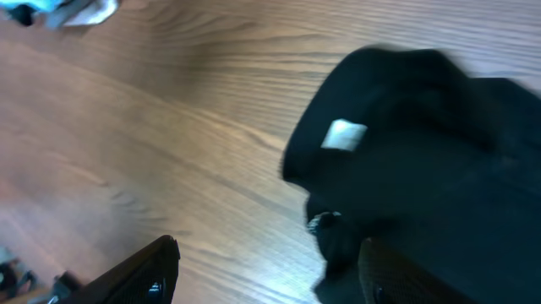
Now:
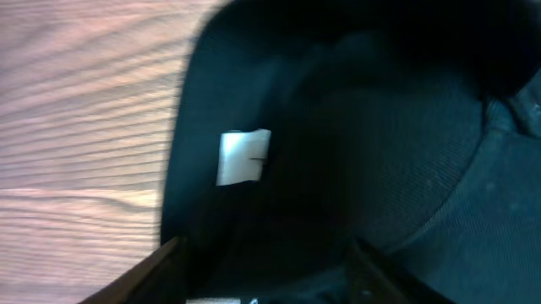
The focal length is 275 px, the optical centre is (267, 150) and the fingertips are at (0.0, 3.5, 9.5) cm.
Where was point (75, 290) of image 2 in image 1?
[215, 177]
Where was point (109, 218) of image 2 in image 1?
[248, 144]
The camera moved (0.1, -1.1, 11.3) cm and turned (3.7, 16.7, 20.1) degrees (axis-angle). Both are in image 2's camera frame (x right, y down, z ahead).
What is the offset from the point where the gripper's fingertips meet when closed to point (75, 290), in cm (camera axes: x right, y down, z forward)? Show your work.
In image 1: (215, 177)
Lens distortion: small
Corrected for the turn = (215, 177) rotated by (-3.7, -16.7, -20.1) degrees = (143, 232)
Shift in x = 143 - 75 = 68 px
Pixels from centre = 143 - 267 = -124 px
Depth = (focal length · move right - pixels from centre · move ahead) / shift = (275 · 0.1 - (-124) · 11.3) / 68 = (27.5 - (-1401.2)) / 68 = 1428.7 / 68 = 21.0 cm
Right of the camera ≈ -14.9 cm
Down from the camera ≈ 10.8 cm
Offset = (right, down, depth) - fingertips = (-14.9, 10.8, 21.0) - (0.0, 3.5, 9.5) = (-14.9, 7.3, 11.5) cm
Between the fingers? no
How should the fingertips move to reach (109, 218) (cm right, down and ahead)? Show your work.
In image 1: (248, 144)
Lens distortion: small
Corrected for the turn = (248, 144) rotated by (-3.7, -16.7, -20.1) degrees = (167, 184)
Shift in x = 167 - 109 = 58 px
Pixels from centre = 167 - 267 = -100 px
Depth = (focal length · move right - pixels from centre · move ahead) / shift = (275 · 0.1 - (-100) · 11.3) / 58 = (27.5 - (-1130)) / 58 = 1157.5 / 58 = 20.0 cm
Right of the camera = (x - centre x) · depth / focal length = (109 - 267) · 20.0 / 275 = -11.5 cm
Down from the camera = (y - centre y) · depth / focal length = (218 - 150) · 20.0 / 275 = 4.9 cm
Offset = (right, down, depth) - fingertips = (-11.5, 4.9, 20.0) - (0.0, 3.5, 9.5) = (-11.5, 1.4, 10.5) cm
Between the fingers? no
